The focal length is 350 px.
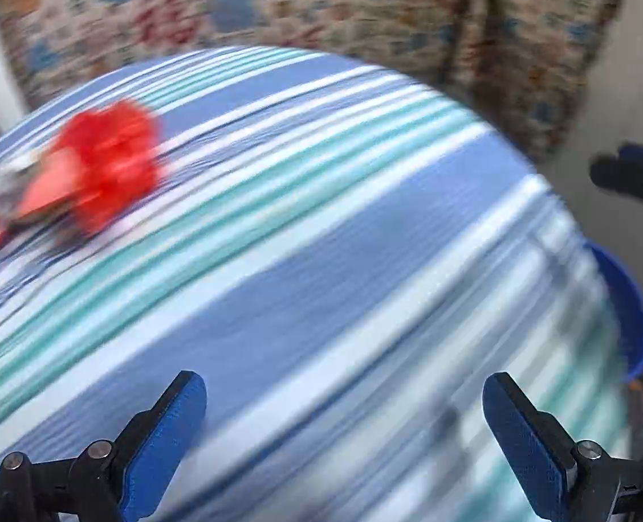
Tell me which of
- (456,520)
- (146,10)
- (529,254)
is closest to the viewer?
(456,520)

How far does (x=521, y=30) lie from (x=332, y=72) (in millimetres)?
589

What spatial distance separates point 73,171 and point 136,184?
48 mm

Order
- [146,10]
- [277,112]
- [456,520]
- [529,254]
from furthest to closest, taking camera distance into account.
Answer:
[146,10] > [277,112] > [529,254] > [456,520]

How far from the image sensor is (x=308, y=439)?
140 mm

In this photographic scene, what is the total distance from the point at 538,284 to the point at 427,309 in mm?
77

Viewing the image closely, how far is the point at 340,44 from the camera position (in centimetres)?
69.8

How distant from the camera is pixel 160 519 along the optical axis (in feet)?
0.378

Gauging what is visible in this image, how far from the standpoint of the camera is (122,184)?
7.77 inches

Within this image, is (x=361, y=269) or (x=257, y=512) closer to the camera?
(x=257, y=512)

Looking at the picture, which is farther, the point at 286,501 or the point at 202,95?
the point at 202,95

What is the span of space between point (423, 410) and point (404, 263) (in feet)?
0.282

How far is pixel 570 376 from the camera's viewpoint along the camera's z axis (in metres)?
0.147

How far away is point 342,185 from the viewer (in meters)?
0.245

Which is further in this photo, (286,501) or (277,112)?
(277,112)

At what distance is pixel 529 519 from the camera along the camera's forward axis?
0.105 m

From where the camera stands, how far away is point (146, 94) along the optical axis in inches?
13.57

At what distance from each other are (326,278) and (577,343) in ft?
0.497

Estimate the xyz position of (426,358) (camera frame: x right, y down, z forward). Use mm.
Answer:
(51, 47, 161)

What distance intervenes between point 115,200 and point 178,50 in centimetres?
55.4

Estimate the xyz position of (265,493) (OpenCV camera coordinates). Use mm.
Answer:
(-26, 99, 125)

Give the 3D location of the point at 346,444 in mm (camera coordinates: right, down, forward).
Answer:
(10, 80, 138)

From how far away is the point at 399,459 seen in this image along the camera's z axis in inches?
5.19
